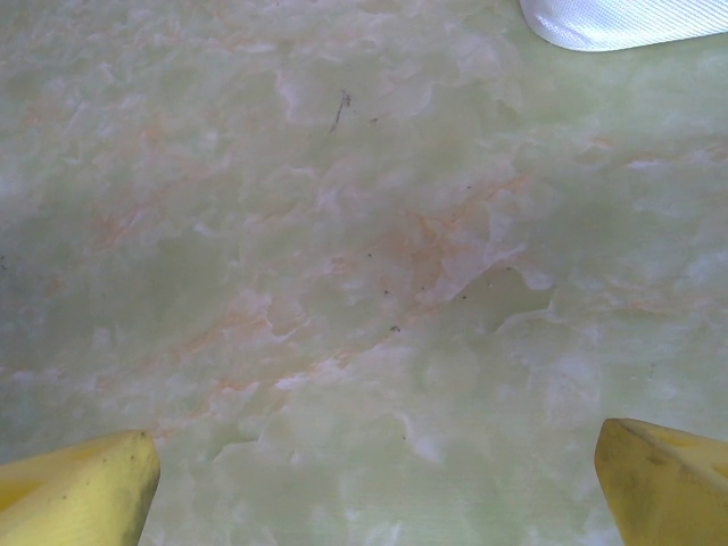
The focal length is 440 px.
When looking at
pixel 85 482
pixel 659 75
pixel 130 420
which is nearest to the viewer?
pixel 85 482

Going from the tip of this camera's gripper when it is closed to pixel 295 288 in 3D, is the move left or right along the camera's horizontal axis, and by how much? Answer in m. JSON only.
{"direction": "left", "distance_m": 0.041}

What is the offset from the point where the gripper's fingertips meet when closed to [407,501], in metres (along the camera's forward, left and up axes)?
(0.105, -0.017, -0.066)

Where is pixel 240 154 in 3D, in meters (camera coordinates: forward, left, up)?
(0.274, 0.078, 0.074)

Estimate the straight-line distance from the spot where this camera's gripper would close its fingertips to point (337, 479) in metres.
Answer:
0.131

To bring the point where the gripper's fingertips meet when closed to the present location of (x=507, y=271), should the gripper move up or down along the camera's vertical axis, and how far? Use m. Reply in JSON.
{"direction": "up", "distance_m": 0.038}

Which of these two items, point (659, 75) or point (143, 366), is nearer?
point (659, 75)

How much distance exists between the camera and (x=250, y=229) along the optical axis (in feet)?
0.843

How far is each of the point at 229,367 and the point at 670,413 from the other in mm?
208

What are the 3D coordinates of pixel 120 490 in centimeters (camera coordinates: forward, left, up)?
(8.2, 4.6, -4.0)

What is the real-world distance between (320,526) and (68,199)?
0.871 feet

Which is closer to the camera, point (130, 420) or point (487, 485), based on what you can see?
point (487, 485)

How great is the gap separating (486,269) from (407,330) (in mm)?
49

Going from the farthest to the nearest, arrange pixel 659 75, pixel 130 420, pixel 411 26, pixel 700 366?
pixel 411 26 → pixel 130 420 → pixel 659 75 → pixel 700 366

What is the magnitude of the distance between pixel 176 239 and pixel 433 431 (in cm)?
18.5

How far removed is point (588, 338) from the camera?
0.198 m

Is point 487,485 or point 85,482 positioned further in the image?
point 487,485

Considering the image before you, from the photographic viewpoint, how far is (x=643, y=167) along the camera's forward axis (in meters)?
0.212

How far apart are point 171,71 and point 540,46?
0.244m

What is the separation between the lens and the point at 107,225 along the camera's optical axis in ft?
0.934

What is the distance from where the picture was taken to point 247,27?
0.302m

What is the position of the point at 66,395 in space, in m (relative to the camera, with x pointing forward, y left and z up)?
(0.258, 0.177, -0.071)

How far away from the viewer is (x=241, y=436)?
225mm

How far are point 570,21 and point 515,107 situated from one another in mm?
47

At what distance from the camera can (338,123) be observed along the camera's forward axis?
26.2 cm

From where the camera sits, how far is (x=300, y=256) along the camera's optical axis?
0.244 metres

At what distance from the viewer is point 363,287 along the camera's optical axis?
231 mm
